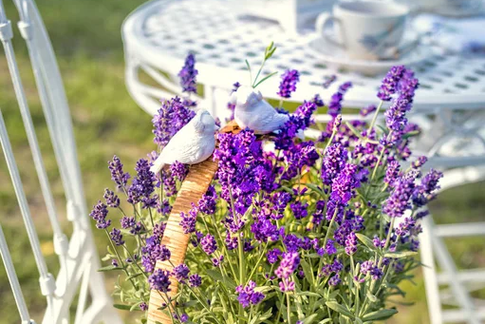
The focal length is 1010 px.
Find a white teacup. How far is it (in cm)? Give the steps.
Location: (364, 28)
Opposite edges: (316, 28), (404, 28)
Apparent size = 404 − 316 = 88 px
Real size ≈ 11.1 cm
Distance from the camera = focal length × real size / apparent size = 1010 × 11.1 / 88 = 127.4 cm
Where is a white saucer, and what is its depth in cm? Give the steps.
Location: (368, 66)
Opposite edges: (315, 55), (438, 51)
Apparent size = √((438 − 315)² + (55 − 51)²) = 123 px
Real size ≈ 16.2 cm
Distance from the camera = focal length × real size / apparent size = 1010 × 16.2 / 123 = 133.0 cm
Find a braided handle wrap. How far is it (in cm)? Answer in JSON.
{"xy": [156, 300], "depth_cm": 89.0}
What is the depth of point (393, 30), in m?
1.271
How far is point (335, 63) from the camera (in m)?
1.287
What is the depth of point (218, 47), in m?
1.398
